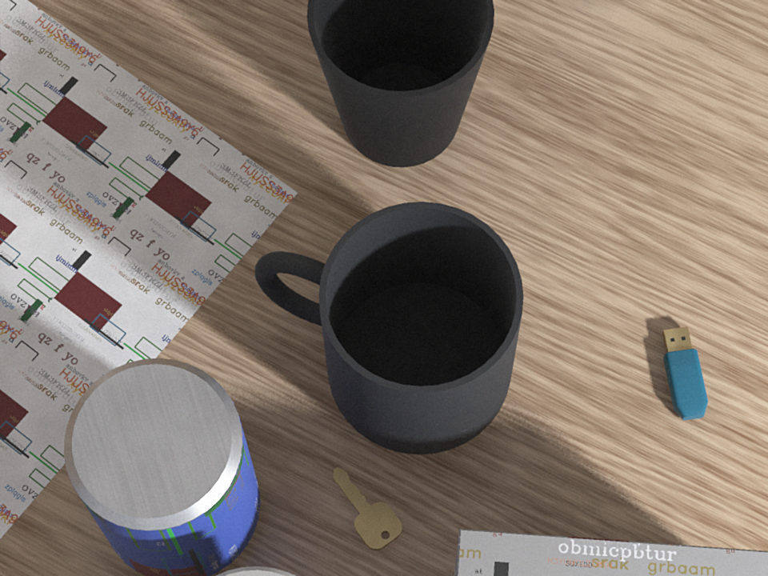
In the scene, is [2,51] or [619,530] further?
[2,51]

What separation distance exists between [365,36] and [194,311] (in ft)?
0.524

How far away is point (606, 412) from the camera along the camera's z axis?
87.3 centimetres

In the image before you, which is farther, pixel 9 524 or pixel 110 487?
pixel 9 524

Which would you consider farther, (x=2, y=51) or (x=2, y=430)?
(x=2, y=51)

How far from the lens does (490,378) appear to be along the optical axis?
797 mm

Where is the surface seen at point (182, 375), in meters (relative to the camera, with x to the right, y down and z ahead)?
(-0.084, 0.037, 0.766)

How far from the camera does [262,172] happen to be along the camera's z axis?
3.018ft

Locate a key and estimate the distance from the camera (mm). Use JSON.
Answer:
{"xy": [370, 515], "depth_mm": 853}

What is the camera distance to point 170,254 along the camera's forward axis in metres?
0.904

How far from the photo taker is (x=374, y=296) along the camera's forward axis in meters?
0.891

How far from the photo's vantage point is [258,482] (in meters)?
0.863

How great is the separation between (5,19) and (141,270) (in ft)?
0.525

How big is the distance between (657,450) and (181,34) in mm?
323

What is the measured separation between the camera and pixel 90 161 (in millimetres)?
923

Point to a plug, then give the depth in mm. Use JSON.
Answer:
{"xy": [684, 374], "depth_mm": 870}

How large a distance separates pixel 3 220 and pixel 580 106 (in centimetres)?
29.5

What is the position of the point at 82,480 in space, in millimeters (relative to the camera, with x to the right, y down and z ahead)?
(-123, 79, 750)

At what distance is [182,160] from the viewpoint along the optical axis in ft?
3.027
